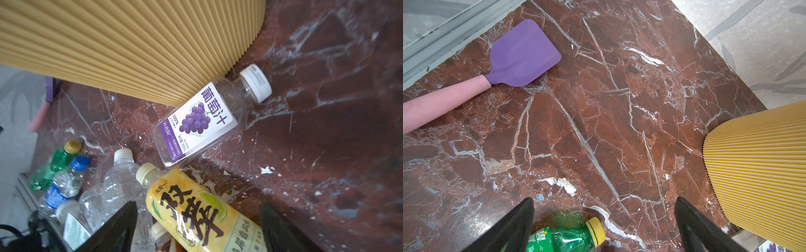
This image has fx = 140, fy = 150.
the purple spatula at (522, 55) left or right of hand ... left
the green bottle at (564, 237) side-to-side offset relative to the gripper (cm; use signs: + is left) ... 4.8
